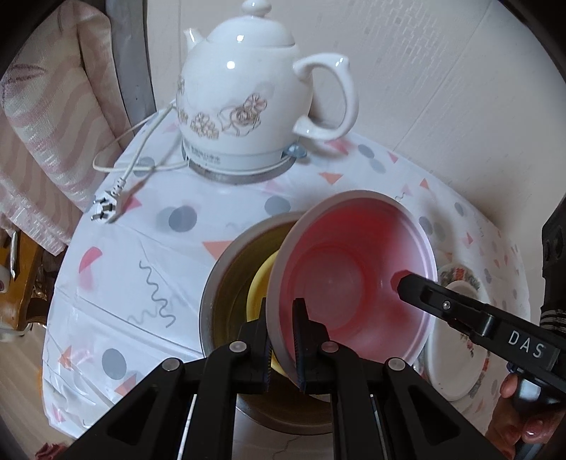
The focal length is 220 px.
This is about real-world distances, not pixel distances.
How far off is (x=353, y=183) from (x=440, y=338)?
9.11 inches

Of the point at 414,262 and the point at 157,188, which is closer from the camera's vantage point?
the point at 414,262

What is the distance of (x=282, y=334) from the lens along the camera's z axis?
8.7 centimetres

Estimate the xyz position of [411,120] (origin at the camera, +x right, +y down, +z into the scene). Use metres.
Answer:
(0.214, -0.207, 0.266)

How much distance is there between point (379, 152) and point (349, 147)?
0.063 metres

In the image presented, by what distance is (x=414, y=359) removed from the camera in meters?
0.106

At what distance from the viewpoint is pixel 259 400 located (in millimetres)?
121

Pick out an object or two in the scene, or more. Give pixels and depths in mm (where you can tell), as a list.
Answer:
- patterned tablecloth (141, 265): 181 mm
- white ceramic kettle (247, 88): 140 mm
- pink bowl (353, 283): 157 mm
- metal bowl (219, 293): 142 mm
- striped curtain (53, 124)
- yellow bowl (258, 293)

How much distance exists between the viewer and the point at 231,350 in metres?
0.076

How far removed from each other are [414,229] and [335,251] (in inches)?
2.28

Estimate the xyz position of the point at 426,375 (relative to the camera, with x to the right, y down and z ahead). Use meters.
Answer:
(0.147, 0.132, 0.155)

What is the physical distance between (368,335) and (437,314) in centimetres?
5.8

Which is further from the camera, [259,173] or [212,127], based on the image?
[259,173]

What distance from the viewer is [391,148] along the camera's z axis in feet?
1.080

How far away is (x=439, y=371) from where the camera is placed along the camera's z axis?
174mm

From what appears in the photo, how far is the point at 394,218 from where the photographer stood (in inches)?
4.69

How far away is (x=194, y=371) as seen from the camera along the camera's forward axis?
6.8 centimetres

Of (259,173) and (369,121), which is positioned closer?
(259,173)
